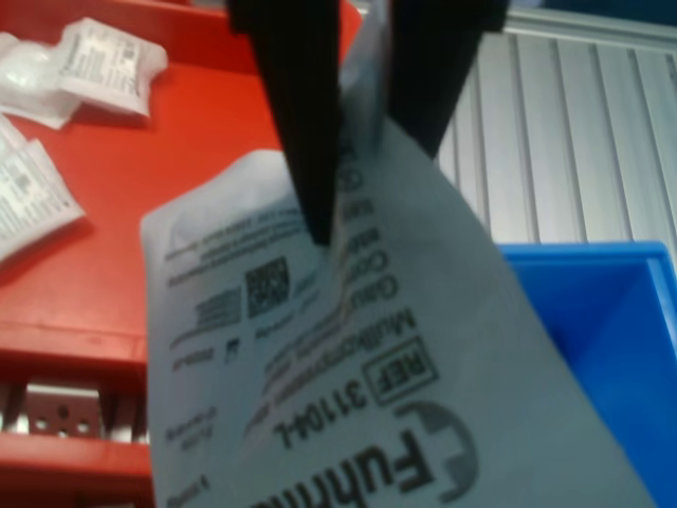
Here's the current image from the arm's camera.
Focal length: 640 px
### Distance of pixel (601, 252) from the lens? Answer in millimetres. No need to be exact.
375 mm.

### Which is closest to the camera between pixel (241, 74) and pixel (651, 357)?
Pixel (651, 357).

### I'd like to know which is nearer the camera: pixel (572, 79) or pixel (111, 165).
Pixel (111, 165).

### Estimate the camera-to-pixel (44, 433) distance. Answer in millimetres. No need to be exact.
383 mm.

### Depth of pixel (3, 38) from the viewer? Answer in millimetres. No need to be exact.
508 mm.

